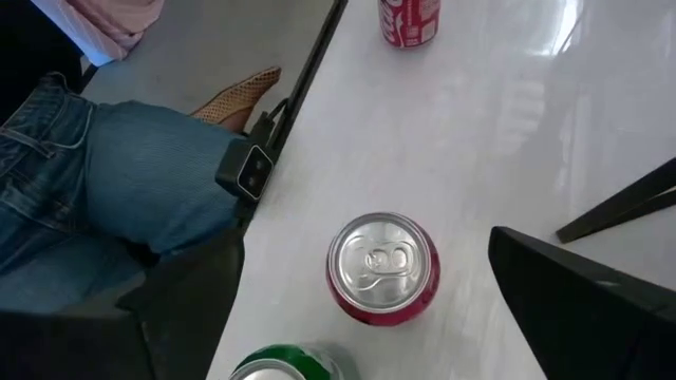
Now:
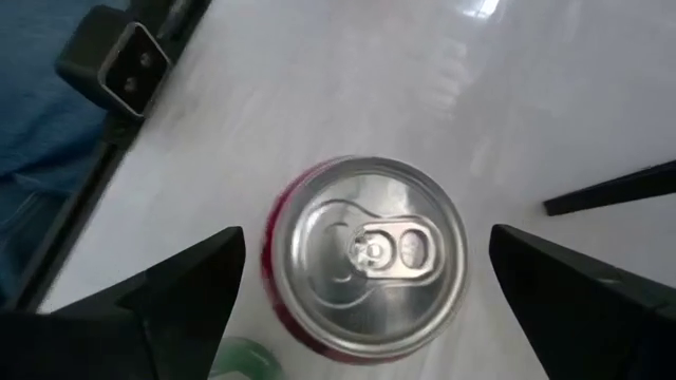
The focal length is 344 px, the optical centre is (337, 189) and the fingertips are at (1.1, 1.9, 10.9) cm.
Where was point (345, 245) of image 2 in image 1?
[364, 258]
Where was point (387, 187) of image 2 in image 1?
[385, 227]
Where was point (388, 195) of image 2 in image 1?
[385, 231]
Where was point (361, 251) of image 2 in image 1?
[371, 260]
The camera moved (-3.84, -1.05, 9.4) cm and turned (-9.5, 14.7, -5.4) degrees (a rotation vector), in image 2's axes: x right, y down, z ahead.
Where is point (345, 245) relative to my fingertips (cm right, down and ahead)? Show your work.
Same point in image 1: (364, 258)
Lens distortion: small
Corrected for the turn = (364, 258) rotated by (9.5, -14.7, 5.4) degrees = (271, 198)
Shift in x = 271 - 345 = -74 px
Pixels from centre = 271 - 337 = -66 px
Depth = (focal length · move right - pixels from centre · move ahead) / shift = (344 · (-3.84) - (-66) · 9.4) / (-74) = (-1320.96 - (-620.4)) / (-74) = -700.56 / (-74) = 9.5 cm
Right of the camera = (x - centre x) · depth / focal length = (345 - 337) · 9.5 / 344 = 0.2 cm
Down from the camera = (y - centre y) · depth / focal length = (245 - 189) · 9.5 / 344 = 1.5 cm
From the fingertips = (right, down, depth) - fingertips = (0.2, 1.5, 9.5) - (1.1, 1.9, 10.9) = (-0.9, -0.4, -1.4) cm
If I closed now, would that point be between the fingertips? yes
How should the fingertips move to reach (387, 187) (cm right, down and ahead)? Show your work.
Same point in image 1: (385, 227)
Lens distortion: small
Corrected for the turn = (385, 227) rotated by (9.5, -14.7, 5.4) degrees = (295, 170)
Shift in x = 295 - 387 = -92 px
Pixels from centre = 295 - 337 = -42 px
Depth = (focal length · move right - pixels from centre · move ahead) / shift = (344 · (-3.84) - (-42) · 9.4) / (-92) = (-1320.96 - (-394.8)) / (-92) = -926.16 / (-92) = 10.1 cm
Right of the camera = (x - centre x) · depth / focal length = (387 - 337) · 10.1 / 344 = 1.5 cm
Down from the camera = (y - centre y) · depth / focal length = (187 - 189) · 10.1 / 344 = -0.1 cm
From the fingertips = (right, down, depth) - fingertips = (1.5, -0.1, 10.1) - (1.1, 1.9, 10.9) = (0.4, -2.0, -0.8) cm
If I closed now, would that point be between the fingertips? no
